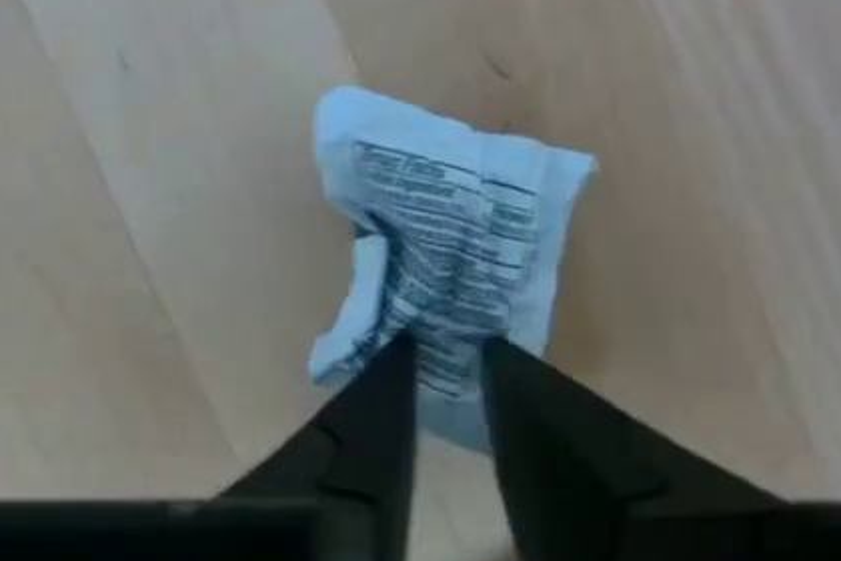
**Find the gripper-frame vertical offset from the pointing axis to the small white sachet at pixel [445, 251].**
22 mm up

